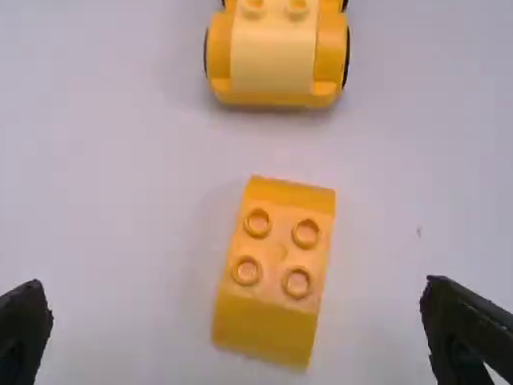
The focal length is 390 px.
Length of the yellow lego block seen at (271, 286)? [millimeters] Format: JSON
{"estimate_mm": 57}

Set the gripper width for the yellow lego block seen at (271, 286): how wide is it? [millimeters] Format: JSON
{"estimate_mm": 29}

